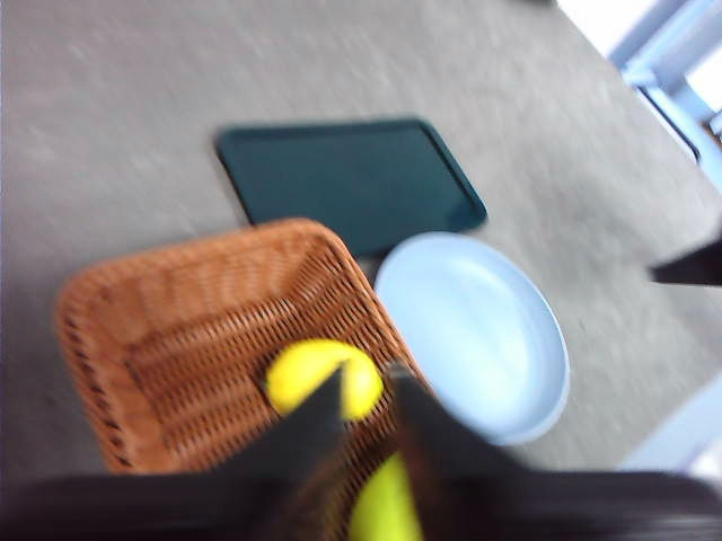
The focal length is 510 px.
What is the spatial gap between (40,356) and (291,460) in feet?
1.042

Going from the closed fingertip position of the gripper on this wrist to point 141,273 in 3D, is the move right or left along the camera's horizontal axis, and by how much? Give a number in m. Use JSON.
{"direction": "left", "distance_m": 0.143}

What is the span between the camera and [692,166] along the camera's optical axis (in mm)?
875

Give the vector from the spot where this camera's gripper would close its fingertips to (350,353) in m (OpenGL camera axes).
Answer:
(-0.013, -0.029, -0.213)

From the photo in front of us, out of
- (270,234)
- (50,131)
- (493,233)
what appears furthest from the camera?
(493,233)

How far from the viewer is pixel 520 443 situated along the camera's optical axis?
0.445m

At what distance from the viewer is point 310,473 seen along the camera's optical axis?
0.272 ft

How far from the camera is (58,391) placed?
323 mm

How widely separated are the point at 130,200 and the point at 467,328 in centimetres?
31.4

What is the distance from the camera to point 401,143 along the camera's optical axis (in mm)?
584

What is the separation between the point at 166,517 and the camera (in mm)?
51

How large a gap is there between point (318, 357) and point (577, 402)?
0.291 metres

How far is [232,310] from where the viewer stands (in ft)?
1.276

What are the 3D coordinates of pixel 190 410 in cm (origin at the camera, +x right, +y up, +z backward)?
(-11.8, -9.2, -33.8)

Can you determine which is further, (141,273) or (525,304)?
(525,304)

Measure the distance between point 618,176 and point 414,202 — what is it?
15.28 inches

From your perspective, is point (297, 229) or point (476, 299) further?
point (476, 299)

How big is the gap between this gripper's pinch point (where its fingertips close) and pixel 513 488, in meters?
0.080

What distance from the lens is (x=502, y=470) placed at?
7.7 centimetres

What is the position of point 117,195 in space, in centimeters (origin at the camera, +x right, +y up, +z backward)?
(-20.0, 6.0, -40.9)

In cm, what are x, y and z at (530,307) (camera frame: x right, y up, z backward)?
(16.8, -3.7, -53.4)

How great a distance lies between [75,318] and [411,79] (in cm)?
51.8

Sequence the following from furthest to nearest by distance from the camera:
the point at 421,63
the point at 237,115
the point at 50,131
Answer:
the point at 421,63, the point at 237,115, the point at 50,131

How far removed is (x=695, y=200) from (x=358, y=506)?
77.8 cm

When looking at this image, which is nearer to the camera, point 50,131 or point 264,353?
point 264,353

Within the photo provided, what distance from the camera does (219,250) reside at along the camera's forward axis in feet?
1.137

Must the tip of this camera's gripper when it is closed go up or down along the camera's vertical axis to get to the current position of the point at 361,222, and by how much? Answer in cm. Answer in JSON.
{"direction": "up", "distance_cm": 7.4}
